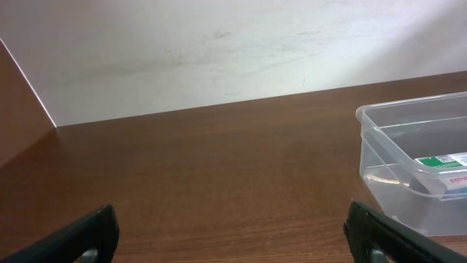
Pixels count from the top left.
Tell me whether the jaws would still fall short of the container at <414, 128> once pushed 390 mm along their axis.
no
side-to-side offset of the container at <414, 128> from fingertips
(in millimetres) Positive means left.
-234
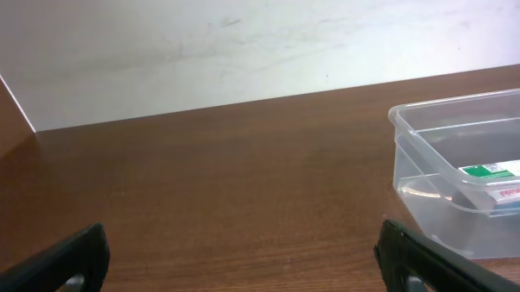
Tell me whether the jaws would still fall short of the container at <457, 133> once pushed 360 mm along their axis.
no
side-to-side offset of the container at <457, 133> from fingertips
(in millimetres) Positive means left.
-234
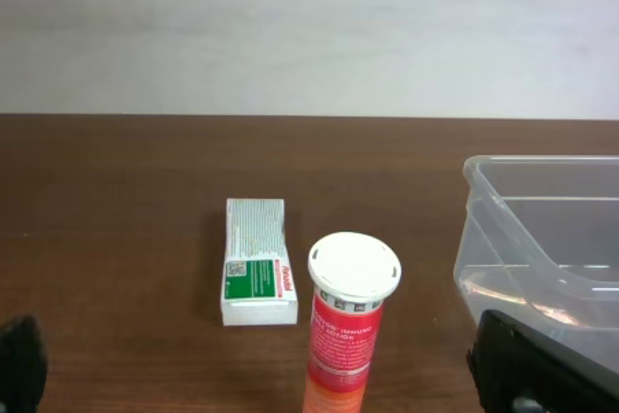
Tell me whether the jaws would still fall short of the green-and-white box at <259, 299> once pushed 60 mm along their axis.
yes
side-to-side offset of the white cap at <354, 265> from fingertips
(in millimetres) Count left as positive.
-34
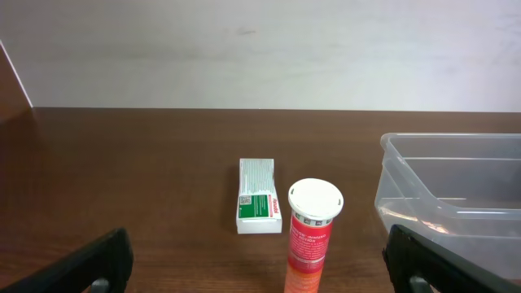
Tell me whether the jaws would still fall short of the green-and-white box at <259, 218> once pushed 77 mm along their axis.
yes
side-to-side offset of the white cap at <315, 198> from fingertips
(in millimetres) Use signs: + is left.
-34
